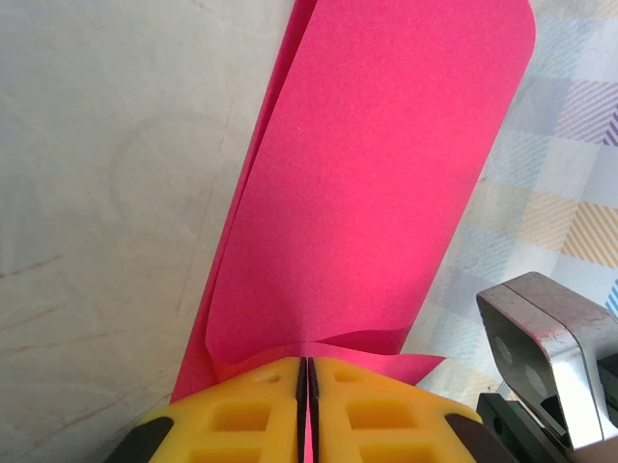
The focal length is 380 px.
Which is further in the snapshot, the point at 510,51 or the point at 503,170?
the point at 503,170

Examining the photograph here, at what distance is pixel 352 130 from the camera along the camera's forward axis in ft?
0.261

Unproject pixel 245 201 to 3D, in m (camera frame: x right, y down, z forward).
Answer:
(-0.010, -0.006, 0.066)

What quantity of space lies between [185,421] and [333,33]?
71 mm

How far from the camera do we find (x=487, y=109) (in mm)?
125

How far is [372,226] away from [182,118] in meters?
0.059

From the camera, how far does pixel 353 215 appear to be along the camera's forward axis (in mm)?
90

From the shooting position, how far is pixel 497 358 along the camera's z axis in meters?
0.145

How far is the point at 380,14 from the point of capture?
0.074 metres

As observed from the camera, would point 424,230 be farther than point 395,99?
Yes

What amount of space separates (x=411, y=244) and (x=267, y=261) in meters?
0.058

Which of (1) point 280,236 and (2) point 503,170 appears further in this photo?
(2) point 503,170

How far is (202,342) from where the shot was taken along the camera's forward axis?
69mm

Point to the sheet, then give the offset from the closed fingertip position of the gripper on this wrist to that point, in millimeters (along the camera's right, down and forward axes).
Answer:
(377, 174), offset (17, -49, -2)

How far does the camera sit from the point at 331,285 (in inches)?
3.68

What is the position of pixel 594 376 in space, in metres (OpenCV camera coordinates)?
(0.078, 0.039, 0.101)

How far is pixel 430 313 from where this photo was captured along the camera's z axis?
0.166 m

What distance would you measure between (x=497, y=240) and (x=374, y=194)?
0.162 meters
